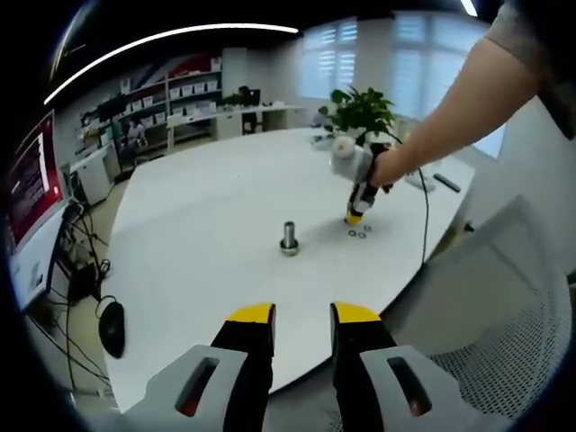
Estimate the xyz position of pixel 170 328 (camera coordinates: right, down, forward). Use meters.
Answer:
(-0.213, 0.179, 0.219)

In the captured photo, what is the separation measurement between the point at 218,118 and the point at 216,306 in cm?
303.8

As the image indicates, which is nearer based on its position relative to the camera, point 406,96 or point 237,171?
point 237,171

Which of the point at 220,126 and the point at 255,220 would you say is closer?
the point at 255,220

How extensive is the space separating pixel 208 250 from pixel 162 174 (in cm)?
59.1

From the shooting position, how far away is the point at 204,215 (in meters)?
0.46

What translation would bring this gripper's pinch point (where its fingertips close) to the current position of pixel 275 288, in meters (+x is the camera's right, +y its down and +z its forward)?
(-0.040, 0.066, 0.184)

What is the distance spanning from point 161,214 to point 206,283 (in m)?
0.31

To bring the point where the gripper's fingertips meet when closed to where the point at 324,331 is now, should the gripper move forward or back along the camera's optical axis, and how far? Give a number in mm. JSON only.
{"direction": "forward", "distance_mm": 126}

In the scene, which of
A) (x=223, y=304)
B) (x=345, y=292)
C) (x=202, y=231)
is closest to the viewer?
(x=223, y=304)

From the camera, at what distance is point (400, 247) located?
397mm

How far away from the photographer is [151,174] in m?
0.68

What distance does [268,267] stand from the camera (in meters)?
0.34

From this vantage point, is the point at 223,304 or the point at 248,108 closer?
the point at 223,304

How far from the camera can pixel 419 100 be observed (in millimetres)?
1745

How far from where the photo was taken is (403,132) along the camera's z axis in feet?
3.38

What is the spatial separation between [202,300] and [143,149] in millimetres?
4765

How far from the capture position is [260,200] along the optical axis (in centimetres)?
52.1

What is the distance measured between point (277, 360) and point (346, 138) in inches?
14.53

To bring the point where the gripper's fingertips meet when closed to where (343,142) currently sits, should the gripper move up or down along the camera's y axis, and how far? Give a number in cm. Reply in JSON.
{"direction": "up", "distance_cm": 18.3}

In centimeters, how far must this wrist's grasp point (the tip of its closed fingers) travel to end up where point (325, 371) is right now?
18.6

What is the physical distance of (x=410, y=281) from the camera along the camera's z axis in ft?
1.06

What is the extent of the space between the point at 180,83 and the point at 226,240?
552.2cm

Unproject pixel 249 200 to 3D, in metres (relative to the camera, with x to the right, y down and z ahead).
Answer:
(-0.142, -0.054, 0.518)

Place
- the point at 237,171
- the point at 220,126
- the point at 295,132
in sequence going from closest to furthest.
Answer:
the point at 237,171 < the point at 295,132 < the point at 220,126

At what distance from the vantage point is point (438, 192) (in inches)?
25.91

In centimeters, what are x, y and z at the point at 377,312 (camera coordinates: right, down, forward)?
(12.8, 15.5, 27.2)
